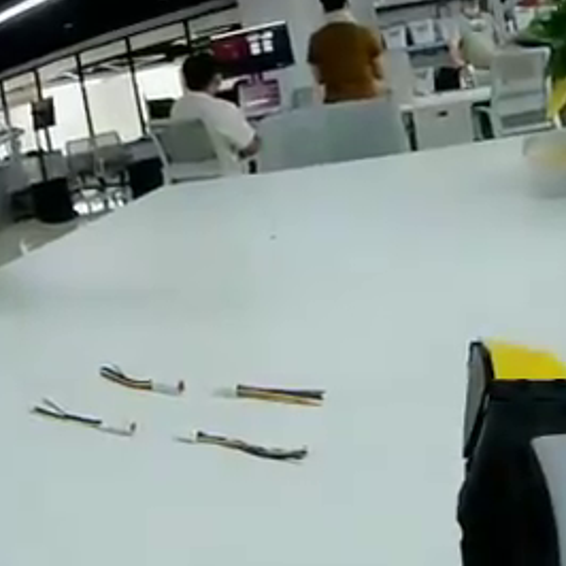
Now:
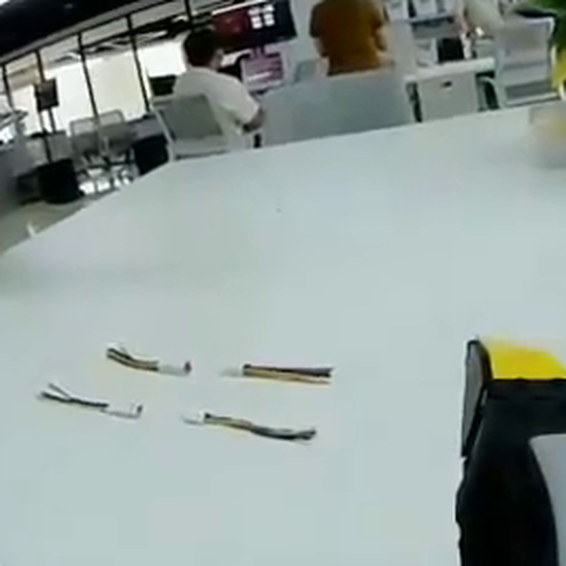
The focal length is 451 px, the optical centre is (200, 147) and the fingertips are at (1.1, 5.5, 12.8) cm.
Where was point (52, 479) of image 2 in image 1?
[45, 493]
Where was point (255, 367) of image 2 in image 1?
[248, 388]
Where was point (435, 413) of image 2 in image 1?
[431, 435]
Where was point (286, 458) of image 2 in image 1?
[279, 477]
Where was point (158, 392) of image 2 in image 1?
[152, 410]
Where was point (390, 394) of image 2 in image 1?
[383, 416]
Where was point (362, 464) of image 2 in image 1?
[355, 483]
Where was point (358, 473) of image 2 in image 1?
[351, 491]
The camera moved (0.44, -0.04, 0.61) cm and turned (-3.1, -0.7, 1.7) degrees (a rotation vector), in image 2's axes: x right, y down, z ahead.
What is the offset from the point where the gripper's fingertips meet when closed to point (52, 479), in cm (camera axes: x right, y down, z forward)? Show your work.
In image 1: (45, 493)
Lens distortion: too large to triangulate
Estimated depth ≈ 22.0 cm
Right of the camera ≈ -9.5 cm
Down from the camera ≈ 21.4 cm
From the fingertips = (right, down, depth) − fingertips = (-9.5, 21.4, 22.0) − (1.1, 5.5, 12.8) = (-10.6, 15.9, 9.2) cm
Would the fingertips close on that exact spot? no
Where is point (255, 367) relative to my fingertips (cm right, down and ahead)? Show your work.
In image 1: (248, 388)
Lens distortion: too large to triangulate
Estimated depth ≈ 31.5 cm
Right of the camera ≈ 4.3 cm
Down from the camera ≈ 16.9 cm
From the fingertips = (right, down, depth) − fingertips = (4.3, 16.9, 31.5) − (1.1, 5.5, 12.8) = (3.2, 11.4, 18.7) cm
Would the fingertips close on that exact spot? no
